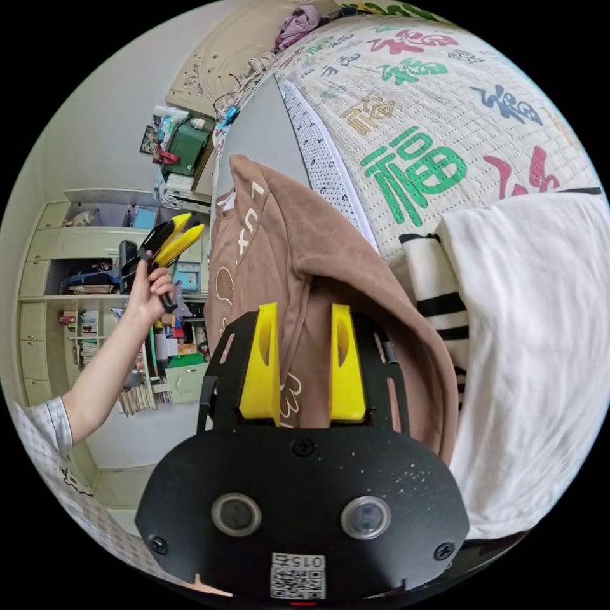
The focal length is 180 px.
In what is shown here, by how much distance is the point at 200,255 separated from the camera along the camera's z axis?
2906 mm

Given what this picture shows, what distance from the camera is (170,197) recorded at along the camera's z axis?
1.73 m

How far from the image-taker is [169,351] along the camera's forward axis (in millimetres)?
2495

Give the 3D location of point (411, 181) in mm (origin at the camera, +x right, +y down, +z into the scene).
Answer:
(143, -176, 181)

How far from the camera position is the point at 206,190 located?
1.80 m

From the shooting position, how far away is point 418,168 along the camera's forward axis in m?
0.17

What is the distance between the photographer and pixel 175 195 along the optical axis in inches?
68.47

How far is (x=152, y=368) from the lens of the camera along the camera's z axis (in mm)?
2122

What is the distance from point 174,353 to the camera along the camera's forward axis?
2.54 metres

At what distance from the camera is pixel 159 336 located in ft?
7.94
